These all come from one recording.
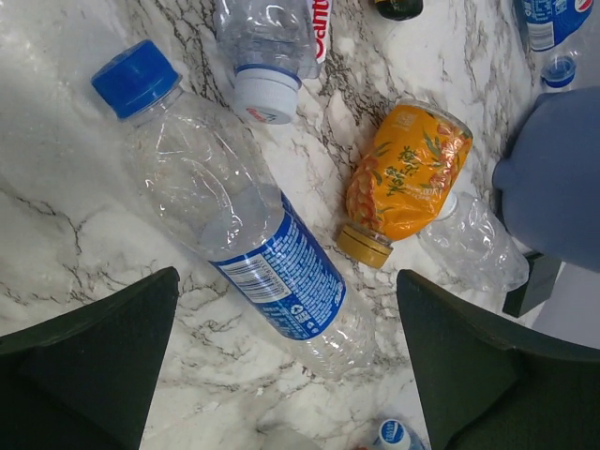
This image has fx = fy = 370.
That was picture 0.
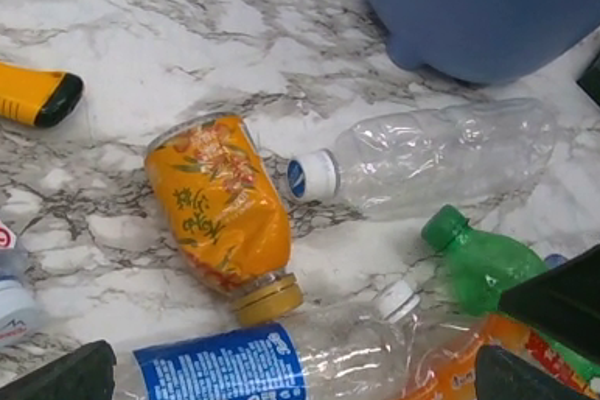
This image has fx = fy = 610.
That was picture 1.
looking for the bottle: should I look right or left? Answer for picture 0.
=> left
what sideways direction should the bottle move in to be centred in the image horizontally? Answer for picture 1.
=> left
